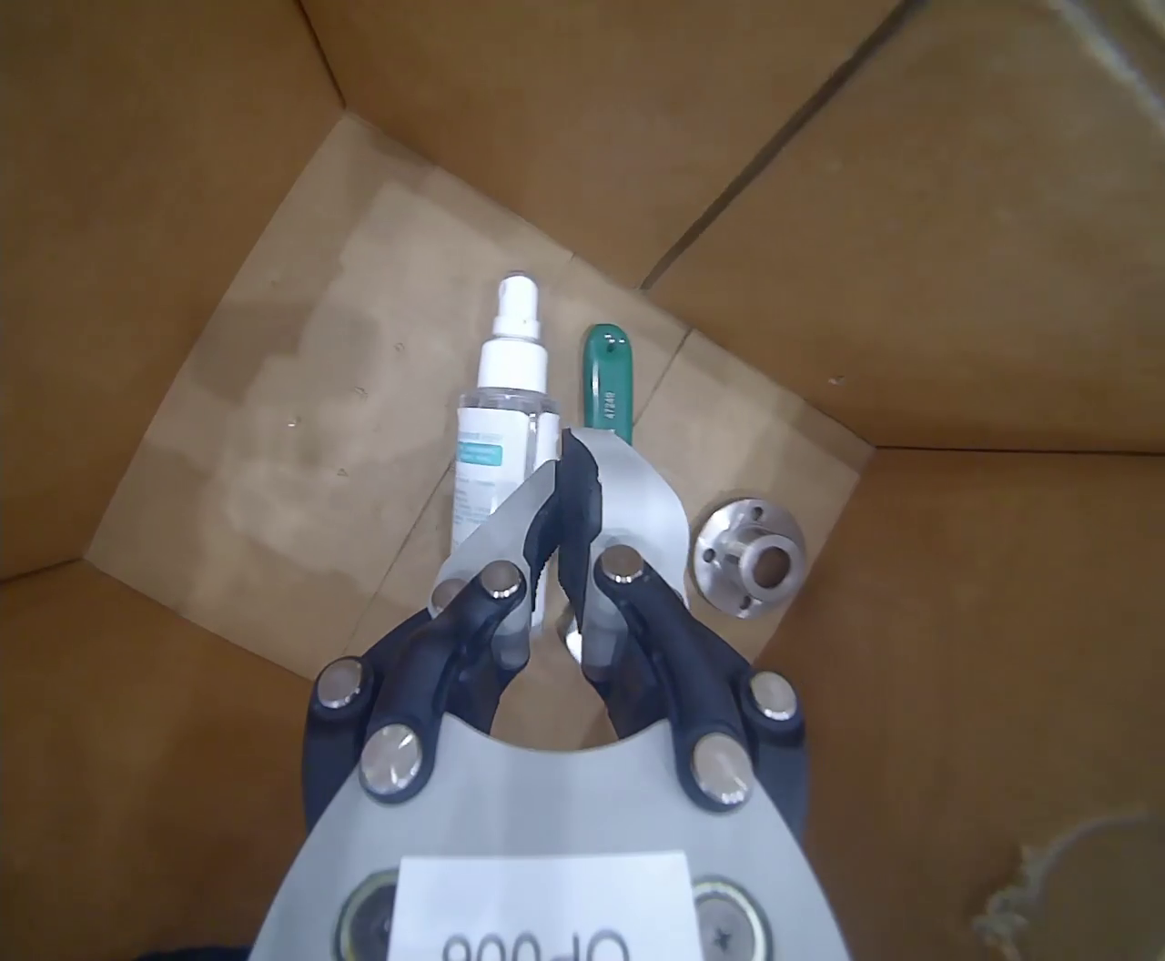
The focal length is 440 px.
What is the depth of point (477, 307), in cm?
18.7
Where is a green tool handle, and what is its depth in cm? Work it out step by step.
Pixel: (608, 371)
Opposite edges: (582, 384), (633, 384)
Size in the image = 633 - 582 = 51 px
True size ~ 2.2 cm
Depth = focal length * true size / size in the image = 440 * 2.2 / 51 = 19.0 cm
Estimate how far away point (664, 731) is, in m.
0.063
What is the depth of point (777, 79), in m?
0.090
